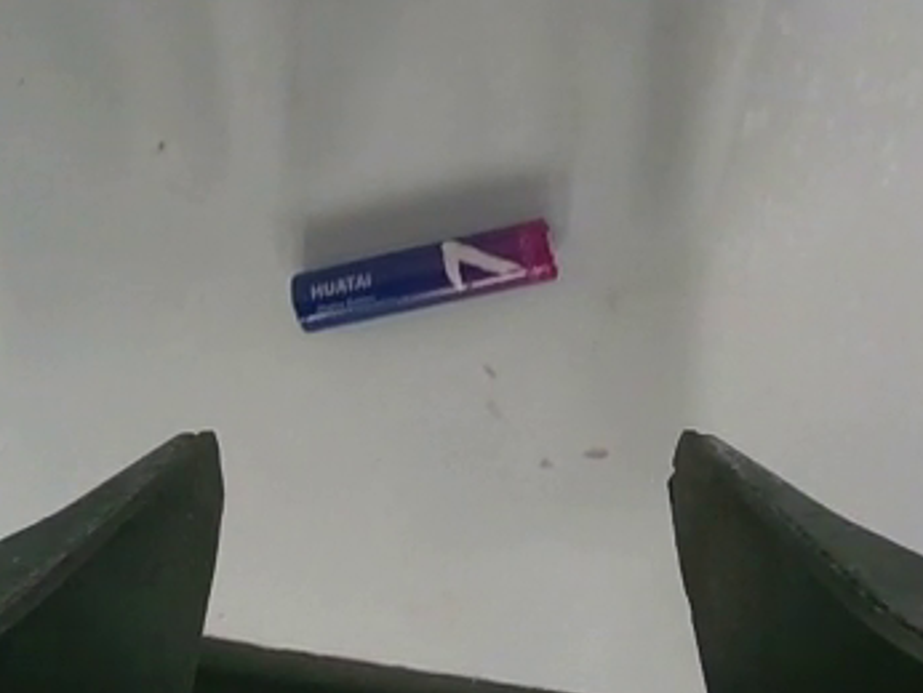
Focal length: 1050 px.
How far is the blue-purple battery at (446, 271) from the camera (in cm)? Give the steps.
Real span ≈ 4.3 cm
Endpoints: (293, 306), (551, 248)
Span in pixels = √((551 - 293)² + (306 - 248)²) = 264 px
Depth = focal length · real span / span in pixels = 1050 · 4.3 / 264 = 17.1 cm
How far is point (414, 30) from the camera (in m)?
0.16
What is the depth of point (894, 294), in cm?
17.1
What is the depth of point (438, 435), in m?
0.19
